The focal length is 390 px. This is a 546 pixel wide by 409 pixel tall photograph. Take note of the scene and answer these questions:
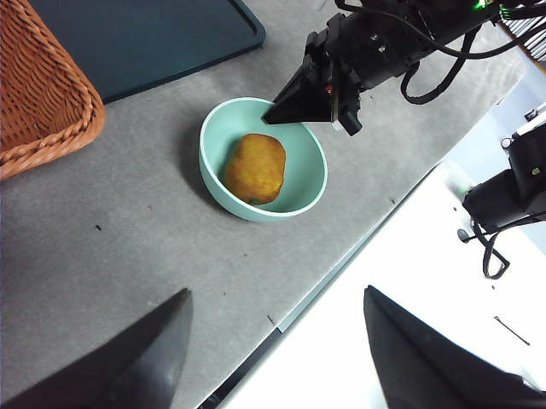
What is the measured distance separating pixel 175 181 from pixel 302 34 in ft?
1.00

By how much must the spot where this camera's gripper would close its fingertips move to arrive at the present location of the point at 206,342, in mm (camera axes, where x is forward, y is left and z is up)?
(179, 57, -77)

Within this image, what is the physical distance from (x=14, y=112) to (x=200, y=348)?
235 mm

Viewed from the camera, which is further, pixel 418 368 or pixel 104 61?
pixel 104 61

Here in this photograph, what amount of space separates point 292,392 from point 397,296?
155 mm

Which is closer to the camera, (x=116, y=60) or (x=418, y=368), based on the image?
(x=418, y=368)

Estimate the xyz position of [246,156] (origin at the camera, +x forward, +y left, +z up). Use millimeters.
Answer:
(340, 29, 43)

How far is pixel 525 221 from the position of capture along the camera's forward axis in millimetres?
458

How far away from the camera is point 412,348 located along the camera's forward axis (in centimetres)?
8.5

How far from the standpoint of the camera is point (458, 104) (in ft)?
2.08

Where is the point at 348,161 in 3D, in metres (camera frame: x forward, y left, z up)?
(0.462, -0.083, 0.052)

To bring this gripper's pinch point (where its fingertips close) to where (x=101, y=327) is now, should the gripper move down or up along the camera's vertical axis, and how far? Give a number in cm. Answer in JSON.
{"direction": "down", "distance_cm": 5.7}

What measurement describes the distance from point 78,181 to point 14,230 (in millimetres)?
58

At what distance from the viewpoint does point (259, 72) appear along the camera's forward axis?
1.510ft

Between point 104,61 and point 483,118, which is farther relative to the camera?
point 483,118

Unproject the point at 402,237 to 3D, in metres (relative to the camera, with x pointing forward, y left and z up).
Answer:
(0.443, -0.140, -0.037)

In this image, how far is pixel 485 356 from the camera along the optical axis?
1.371 ft

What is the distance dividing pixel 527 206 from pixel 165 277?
39.5cm

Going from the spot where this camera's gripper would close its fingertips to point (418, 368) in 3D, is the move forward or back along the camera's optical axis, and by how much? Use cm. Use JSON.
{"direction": "back", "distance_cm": 4.0}

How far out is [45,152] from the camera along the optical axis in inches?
9.79

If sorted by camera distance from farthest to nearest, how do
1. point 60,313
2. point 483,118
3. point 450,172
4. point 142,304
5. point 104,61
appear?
point 483,118 → point 450,172 → point 104,61 → point 142,304 → point 60,313

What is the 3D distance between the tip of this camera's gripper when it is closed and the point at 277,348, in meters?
0.22

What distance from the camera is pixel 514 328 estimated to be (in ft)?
1.50

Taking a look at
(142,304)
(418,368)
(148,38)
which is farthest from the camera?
(148,38)

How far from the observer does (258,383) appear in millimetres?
306

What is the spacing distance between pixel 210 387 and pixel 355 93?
266 millimetres

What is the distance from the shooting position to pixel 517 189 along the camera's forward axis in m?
0.45
